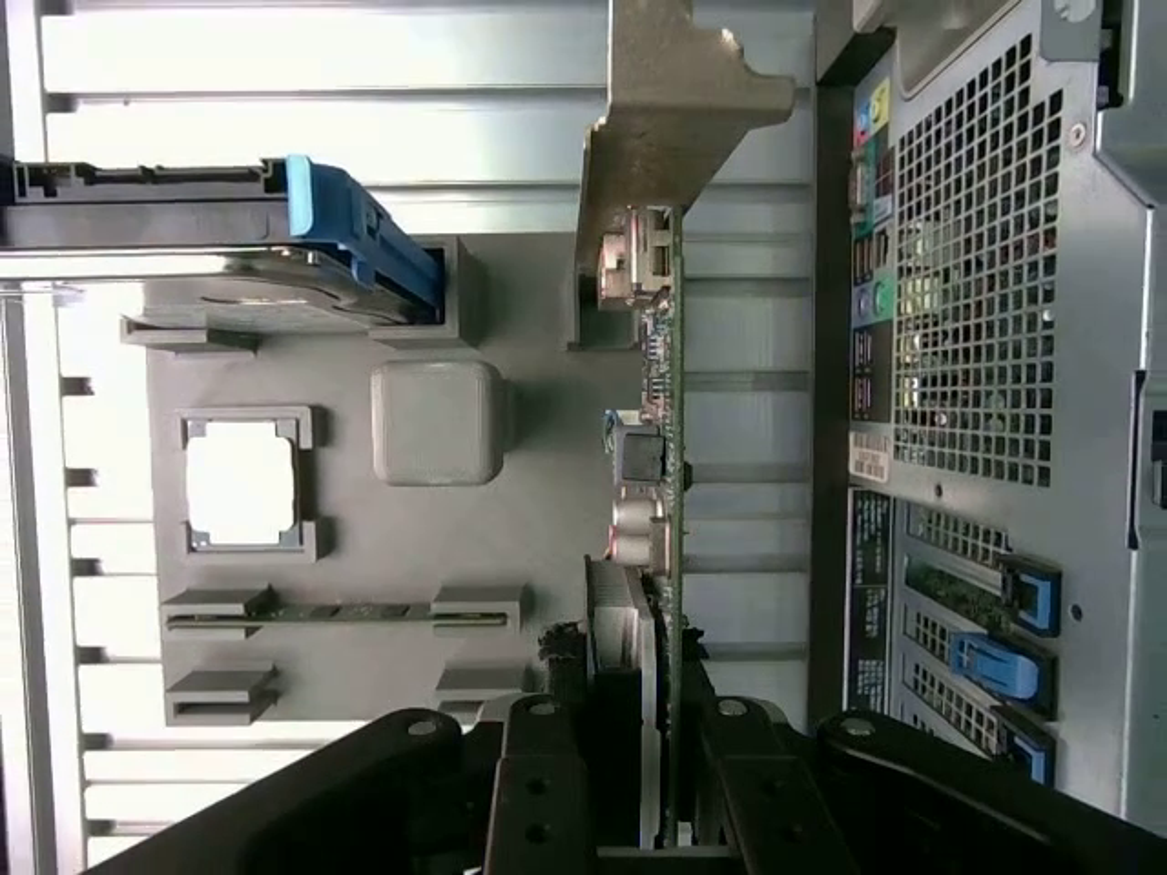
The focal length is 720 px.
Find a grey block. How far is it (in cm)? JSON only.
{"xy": [440, 418], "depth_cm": 16.4}
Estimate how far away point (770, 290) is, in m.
0.304
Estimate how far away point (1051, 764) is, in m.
0.166
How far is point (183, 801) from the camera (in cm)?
32.4
